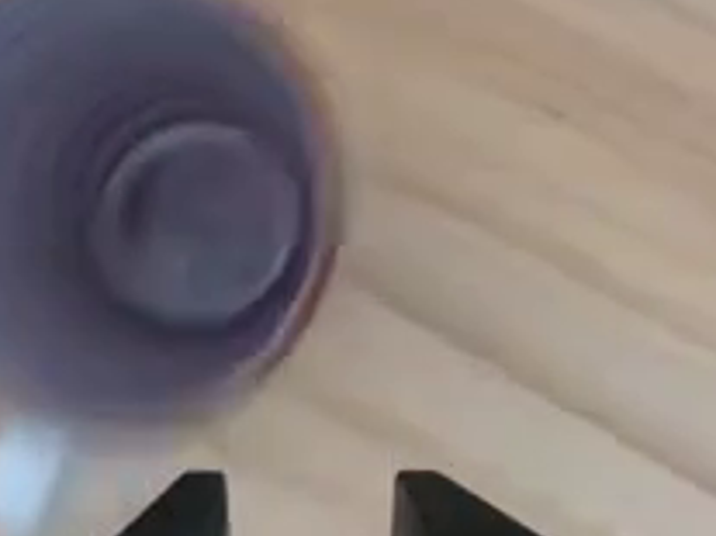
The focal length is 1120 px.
The depth of point x=375, y=271 is 0.298 meters.
Seen from the camera, point x=627, y=465 lies at a depth of 0.293 meters.
In camera coordinates, point x=544, y=395 has a depth of 0.295 meters.
The real-world distance between point x=444, y=223 and point x=375, y=271 is approximately 0.022 meters.
Point x=382, y=302 sits 0.298 meters from the camera.
